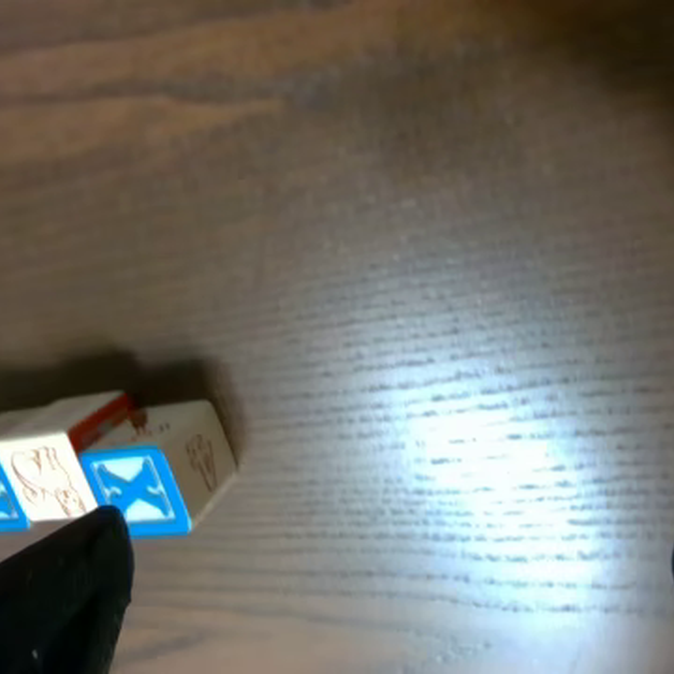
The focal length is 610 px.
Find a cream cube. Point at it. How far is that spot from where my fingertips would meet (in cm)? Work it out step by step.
Where the fingertips would meet: at (390, 557), depth ~ 9.5 cm
Cream cube: at (158, 465), depth ~ 17.2 cm
Ahead = object depth - fingertip depth = 17.2 - 9.5 = 7.7 cm
Right of the fingertips ~ -6.6 cm
Down from the fingertips ~ 0.2 cm
Distance = sqrt(ahead**2 + right**2 + down**2) = sqrt(7.7**2 + (-6.6)**2 + 0.2**2) = 10.1 cm
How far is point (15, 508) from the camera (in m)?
0.190
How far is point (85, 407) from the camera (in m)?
0.195
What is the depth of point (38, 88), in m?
0.175
